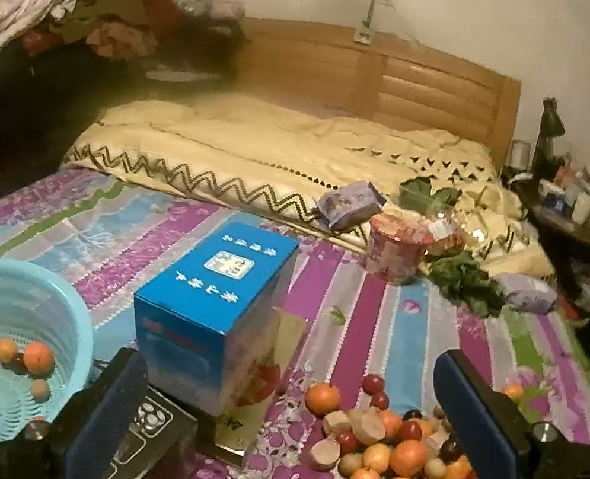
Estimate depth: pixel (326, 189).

90.4 centimeters.

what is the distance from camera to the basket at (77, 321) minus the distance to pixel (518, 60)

-106.1 centimeters.

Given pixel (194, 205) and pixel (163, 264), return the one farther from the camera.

Pixel (194, 205).

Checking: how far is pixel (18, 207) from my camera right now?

69.7 centimeters.

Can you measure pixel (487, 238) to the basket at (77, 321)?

82.0 centimeters.

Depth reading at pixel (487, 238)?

77.6 centimeters.

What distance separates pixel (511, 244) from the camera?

77.0 centimeters.

